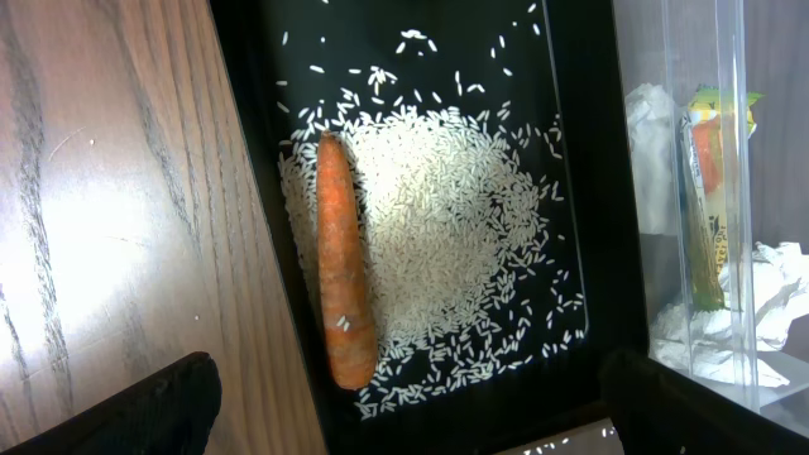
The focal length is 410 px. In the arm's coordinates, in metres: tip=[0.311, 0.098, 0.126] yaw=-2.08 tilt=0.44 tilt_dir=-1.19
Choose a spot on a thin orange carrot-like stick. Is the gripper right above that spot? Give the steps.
Thin orange carrot-like stick: at (343, 267)
Spot straight below the gripper: (340, 269)
Gap right in the picture ~ 0.002 m
Gap up in the picture ~ 0.001 m
Picture right, in the arm's axes = (cos(yaw), sin(yaw)) = (cos(-2.08), sin(-2.08)) = (-0.487, -0.873)
Picture up, in the arm's axes = (-sin(yaw), cos(yaw)) = (0.873, -0.487)
Move = gap right * picture right + gap up * picture up = 0.002 * (-0.487, -0.873) + 0.001 * (0.873, -0.487) = (0.000, -0.002) m
Target = tip + move = (0.311, 0.098) + (0.000, -0.002) = (0.311, 0.096) m
Distance to move = sqrt(0.000**2 + (-0.002)**2) = 0.002 m
Lined up (within 0.02 m)? 0.002 < 0.02, so yes
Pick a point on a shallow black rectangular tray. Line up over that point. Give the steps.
Shallow black rectangular tray: at (588, 228)
Spot straight below the gripper: (340, 269)
Gap right in the picture ~ 0.155 m
Gap up in the picture ~ 0.016 m
Picture right, in the arm's axes = (cos(yaw), sin(yaw)) = (cos(-2.08), sin(-2.08)) = (-0.487, -0.873)
Picture up, in the arm's axes = (-sin(yaw), cos(yaw)) = (0.873, -0.487)
Move = gap right * picture right + gap up * picture up = 0.155 * (-0.487, -0.873) + 0.016 * (0.873, -0.487) = (-0.062, -0.143) m
Target = tip + move = (0.311, 0.098) + (-0.062, -0.143) = (0.249, -0.045) m
Distance to move = sqrt((-0.062)**2 + (-0.143)**2) = 0.156 m
Lined up to begin with (within 0.02 m)? 0.156 >= 0.02, so no
